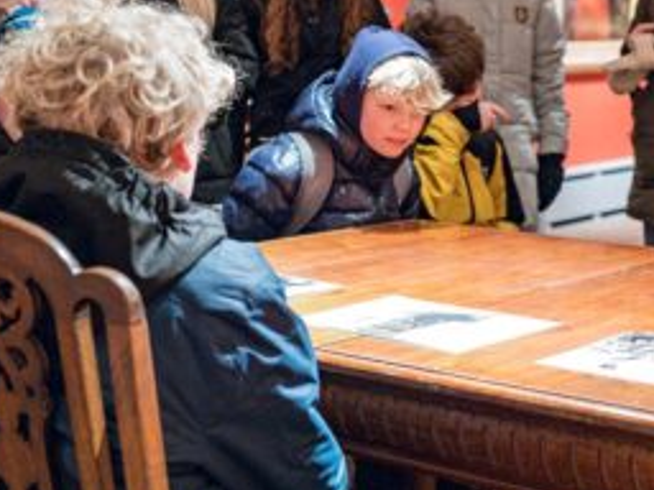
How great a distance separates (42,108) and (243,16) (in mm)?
1993

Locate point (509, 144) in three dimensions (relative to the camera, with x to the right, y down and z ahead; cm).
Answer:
(53, -29, 385)

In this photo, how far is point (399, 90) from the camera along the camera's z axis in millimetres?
2791

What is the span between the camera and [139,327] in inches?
54.5

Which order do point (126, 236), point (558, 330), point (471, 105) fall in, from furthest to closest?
point (471, 105)
point (558, 330)
point (126, 236)

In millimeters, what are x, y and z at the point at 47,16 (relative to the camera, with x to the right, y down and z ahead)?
(-339, -282, 1703)

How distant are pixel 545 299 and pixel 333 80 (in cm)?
106

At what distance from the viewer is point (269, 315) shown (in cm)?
157

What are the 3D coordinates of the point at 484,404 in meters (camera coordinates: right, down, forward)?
(0.20, 0.20, 1.70)

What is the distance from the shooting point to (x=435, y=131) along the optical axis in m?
3.21

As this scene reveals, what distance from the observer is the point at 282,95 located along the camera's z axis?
360cm

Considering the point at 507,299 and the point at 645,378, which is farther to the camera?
the point at 507,299

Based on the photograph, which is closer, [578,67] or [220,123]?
[220,123]

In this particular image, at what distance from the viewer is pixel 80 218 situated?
1.52m

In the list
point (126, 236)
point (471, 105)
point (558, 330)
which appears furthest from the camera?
point (471, 105)

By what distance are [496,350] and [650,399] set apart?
0.32 meters

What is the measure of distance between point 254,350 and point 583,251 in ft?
4.23

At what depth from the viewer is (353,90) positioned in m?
2.88

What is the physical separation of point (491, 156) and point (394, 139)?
44 cm

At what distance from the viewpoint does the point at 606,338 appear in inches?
75.4

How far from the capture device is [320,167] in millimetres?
3024

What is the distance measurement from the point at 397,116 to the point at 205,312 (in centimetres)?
139

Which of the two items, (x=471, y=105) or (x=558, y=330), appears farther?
(x=471, y=105)
